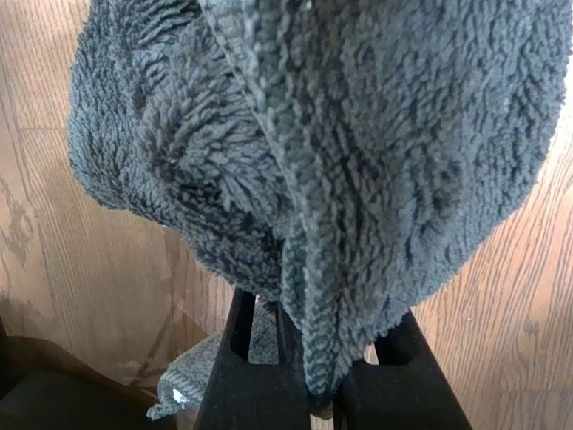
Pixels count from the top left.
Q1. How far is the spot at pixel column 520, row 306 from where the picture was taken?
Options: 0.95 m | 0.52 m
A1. 0.52 m

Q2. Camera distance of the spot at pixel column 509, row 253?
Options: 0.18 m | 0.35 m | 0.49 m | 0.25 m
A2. 0.49 m

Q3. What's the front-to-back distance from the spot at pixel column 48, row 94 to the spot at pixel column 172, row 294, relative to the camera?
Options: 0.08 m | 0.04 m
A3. 0.08 m

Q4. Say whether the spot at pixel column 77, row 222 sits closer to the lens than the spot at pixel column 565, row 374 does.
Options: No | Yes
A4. Yes

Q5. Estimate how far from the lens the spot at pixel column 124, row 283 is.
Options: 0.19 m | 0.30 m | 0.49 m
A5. 0.49 m

